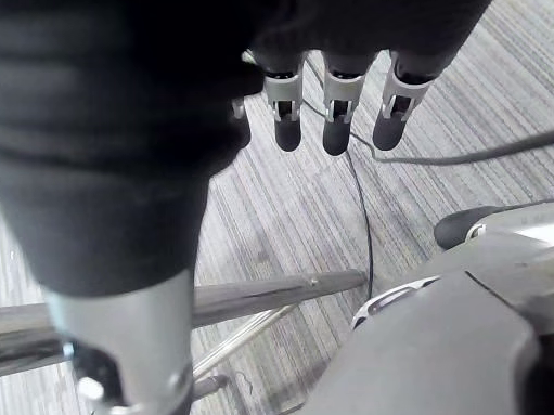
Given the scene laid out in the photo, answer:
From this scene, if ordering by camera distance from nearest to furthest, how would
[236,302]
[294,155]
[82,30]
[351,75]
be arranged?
[82,30]
[351,75]
[236,302]
[294,155]

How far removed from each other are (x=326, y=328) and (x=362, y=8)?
63.2 centimetres

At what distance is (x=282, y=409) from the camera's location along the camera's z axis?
657mm

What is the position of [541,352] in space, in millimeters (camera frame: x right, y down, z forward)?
(70, 39, 84)

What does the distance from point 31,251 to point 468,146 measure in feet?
2.02

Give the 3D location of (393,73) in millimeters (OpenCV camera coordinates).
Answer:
(44, -51, 122)

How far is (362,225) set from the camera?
623 millimetres

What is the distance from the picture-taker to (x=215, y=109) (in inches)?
2.22

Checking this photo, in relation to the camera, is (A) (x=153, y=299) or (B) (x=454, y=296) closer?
(A) (x=153, y=299)

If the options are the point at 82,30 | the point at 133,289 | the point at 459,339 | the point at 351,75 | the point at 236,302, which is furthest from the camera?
the point at 236,302

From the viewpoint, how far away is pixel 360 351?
0.396 feet

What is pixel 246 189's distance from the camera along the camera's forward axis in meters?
0.79

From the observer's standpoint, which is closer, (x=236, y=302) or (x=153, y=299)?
(x=153, y=299)

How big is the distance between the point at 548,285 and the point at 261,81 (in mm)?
107

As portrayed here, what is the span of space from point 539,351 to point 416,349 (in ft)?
0.10

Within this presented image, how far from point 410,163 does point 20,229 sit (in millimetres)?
612

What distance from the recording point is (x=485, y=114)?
53.5 centimetres

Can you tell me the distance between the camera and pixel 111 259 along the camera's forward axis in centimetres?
6.3

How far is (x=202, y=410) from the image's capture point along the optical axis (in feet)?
2.54

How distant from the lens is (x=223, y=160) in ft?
0.21

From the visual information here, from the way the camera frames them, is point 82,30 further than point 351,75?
No

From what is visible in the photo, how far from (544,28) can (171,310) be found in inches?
27.33

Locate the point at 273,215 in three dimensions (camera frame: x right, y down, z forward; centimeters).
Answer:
(-0.6, 1.7, 73.9)
